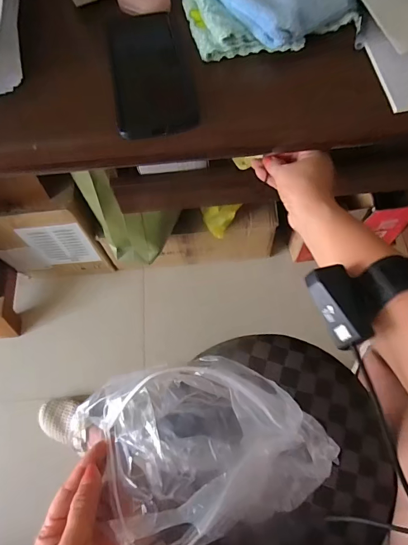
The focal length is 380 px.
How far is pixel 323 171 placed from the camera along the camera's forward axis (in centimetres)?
40.7

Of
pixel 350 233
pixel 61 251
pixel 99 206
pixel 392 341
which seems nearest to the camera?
pixel 392 341

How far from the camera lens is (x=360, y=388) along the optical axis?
0.539 m

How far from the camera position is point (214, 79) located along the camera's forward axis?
0.420 meters

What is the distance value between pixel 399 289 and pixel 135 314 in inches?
34.60

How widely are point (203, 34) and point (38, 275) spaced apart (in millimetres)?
910

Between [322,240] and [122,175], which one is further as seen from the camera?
[122,175]

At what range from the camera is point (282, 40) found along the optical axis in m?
0.392

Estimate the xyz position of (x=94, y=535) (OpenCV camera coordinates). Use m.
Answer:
(-0.085, 0.203, 0.292)

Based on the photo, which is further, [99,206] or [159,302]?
[159,302]

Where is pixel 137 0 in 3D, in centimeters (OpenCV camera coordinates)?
(-7.8, -31.7, 43.9)

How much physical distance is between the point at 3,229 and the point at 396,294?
83.7 centimetres

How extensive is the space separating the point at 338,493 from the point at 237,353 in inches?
8.55

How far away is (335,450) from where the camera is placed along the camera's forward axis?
1.474 feet

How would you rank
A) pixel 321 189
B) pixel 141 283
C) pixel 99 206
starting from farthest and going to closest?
1. pixel 141 283
2. pixel 99 206
3. pixel 321 189

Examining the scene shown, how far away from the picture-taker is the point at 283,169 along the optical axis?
0.419 meters

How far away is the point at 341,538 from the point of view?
0.467m

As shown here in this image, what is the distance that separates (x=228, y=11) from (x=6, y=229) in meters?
0.690

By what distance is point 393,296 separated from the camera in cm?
31.5

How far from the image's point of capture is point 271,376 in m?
0.538

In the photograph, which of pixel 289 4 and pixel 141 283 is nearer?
pixel 289 4

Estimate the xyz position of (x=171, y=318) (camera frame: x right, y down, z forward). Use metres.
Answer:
(-0.097, 0.137, 1.135)

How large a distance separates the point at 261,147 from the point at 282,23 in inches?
4.76
